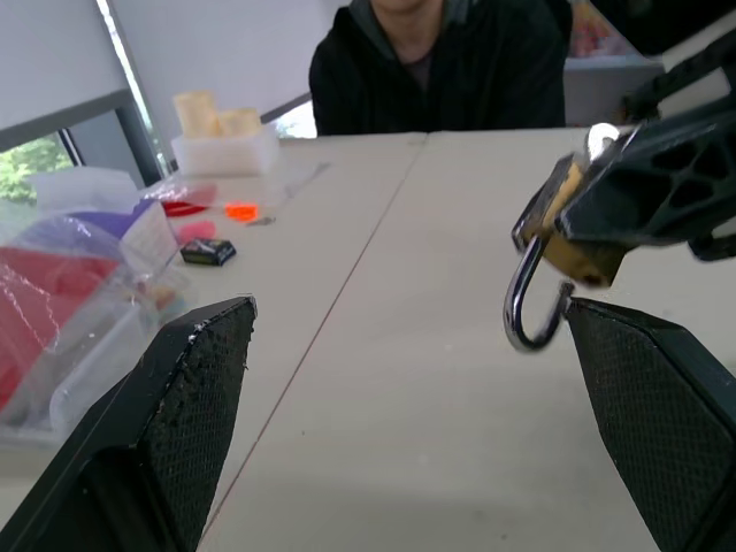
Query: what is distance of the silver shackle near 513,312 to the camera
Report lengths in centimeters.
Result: ~10.3 cm
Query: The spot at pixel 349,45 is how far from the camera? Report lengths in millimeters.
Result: ~823 mm
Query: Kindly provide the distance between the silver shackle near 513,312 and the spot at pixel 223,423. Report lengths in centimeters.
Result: ~6.5 cm
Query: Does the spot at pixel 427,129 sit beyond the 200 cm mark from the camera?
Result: no
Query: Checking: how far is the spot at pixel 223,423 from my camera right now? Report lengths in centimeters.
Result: ~8.0 cm
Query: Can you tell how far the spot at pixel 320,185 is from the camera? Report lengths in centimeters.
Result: ~59.0 cm
